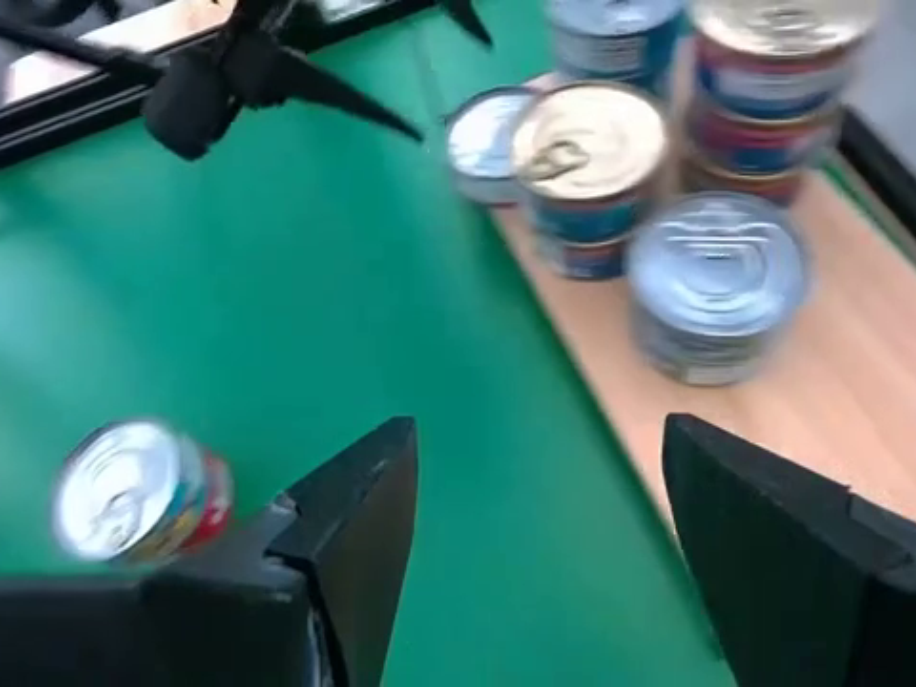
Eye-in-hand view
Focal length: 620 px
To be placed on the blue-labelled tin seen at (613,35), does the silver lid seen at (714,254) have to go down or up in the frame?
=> up
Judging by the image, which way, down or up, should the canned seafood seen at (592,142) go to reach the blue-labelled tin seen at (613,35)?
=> up
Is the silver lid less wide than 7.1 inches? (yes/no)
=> yes
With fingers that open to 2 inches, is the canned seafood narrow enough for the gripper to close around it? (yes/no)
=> no
